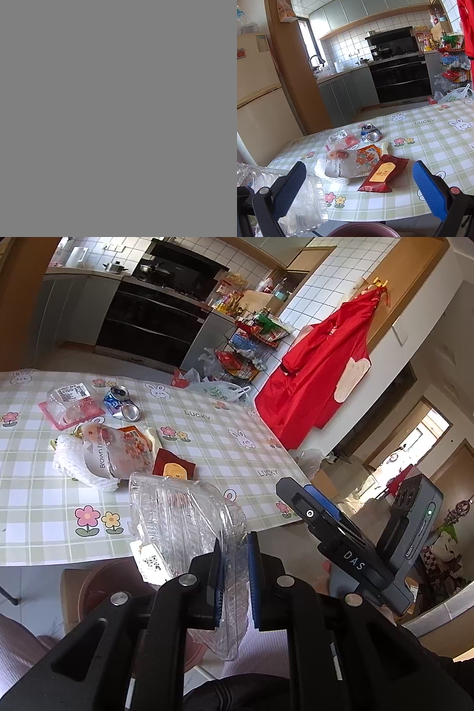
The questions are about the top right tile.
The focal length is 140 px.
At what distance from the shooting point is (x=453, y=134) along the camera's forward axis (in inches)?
15.74

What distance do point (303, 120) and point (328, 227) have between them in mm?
845

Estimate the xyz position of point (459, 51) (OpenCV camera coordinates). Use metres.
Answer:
(1.167, -0.783, 1.050)

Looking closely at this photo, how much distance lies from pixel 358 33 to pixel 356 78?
1.06 meters

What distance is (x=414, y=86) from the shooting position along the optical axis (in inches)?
78.85

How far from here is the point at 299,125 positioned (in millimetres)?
1045

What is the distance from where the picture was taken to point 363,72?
216.7cm

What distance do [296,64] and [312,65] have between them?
1.36 meters

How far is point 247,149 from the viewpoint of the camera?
2.000ft

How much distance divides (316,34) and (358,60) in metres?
1.06

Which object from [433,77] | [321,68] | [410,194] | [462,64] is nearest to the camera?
[410,194]

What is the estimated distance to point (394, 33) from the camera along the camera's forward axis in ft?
6.74

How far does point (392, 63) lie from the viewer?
195.6 centimetres

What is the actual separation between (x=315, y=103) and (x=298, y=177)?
3.794 feet

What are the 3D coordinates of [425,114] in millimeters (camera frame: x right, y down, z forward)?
(343, -21, 608)

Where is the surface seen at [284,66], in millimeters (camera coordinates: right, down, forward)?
(-554, -407, 893)

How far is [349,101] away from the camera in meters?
2.02

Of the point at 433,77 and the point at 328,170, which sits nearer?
the point at 328,170

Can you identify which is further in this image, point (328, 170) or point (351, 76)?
point (351, 76)

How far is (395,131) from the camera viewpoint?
568mm

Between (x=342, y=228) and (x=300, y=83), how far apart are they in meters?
1.05

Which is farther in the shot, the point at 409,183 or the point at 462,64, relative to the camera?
the point at 462,64

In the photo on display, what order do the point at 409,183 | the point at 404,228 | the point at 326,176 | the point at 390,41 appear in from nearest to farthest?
1. the point at 409,183
2. the point at 326,176
3. the point at 404,228
4. the point at 390,41
